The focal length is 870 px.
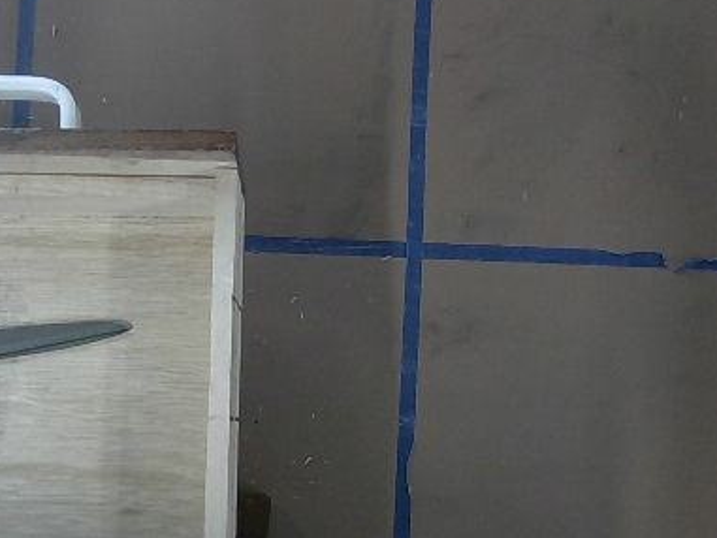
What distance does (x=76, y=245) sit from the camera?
16.28 inches

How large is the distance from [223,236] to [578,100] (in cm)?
27.6

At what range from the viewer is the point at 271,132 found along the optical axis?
0.537 m

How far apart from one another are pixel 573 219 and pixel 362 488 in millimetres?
209

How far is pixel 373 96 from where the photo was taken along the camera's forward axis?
0.543 m

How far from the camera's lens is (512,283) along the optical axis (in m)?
0.544

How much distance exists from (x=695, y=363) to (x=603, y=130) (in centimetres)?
15.4

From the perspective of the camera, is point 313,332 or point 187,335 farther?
point 313,332

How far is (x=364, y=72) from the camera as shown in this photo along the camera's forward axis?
54.4cm

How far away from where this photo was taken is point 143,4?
535 millimetres

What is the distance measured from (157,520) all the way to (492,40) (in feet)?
1.139

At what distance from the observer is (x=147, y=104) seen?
0.533 m

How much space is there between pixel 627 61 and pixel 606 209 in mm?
93

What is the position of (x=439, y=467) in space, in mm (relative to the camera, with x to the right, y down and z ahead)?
(49, 121, 534)

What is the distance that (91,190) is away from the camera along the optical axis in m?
0.386

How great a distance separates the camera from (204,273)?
0.414 m

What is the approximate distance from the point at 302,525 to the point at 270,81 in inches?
10.72

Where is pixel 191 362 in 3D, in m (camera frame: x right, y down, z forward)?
(-0.079, 0.044, 0.407)

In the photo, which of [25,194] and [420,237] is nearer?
[25,194]

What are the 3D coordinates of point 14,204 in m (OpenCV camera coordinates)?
(-0.161, -0.031, 0.401)

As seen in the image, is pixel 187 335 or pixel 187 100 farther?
pixel 187 100
